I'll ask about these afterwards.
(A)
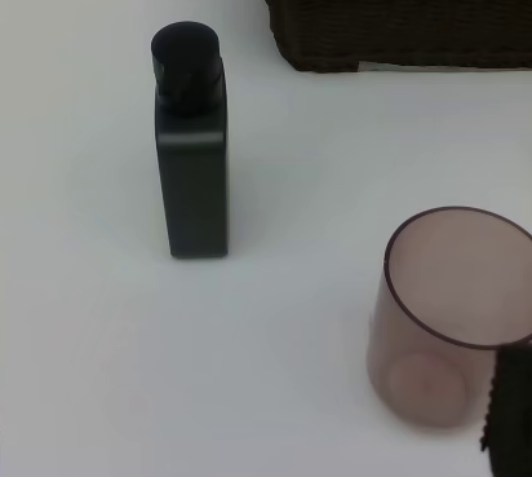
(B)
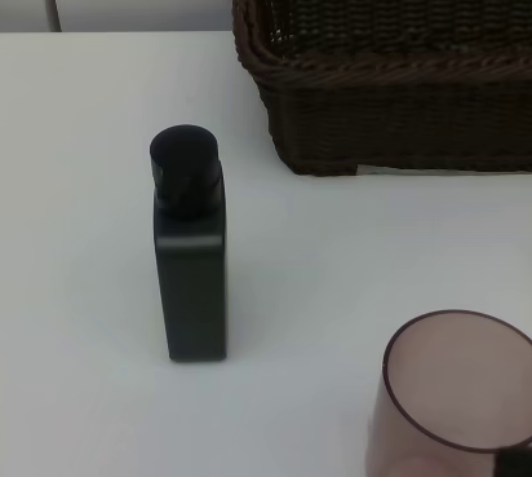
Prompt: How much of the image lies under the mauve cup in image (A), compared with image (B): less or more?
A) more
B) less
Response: A

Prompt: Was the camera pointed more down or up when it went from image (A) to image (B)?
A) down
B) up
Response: B

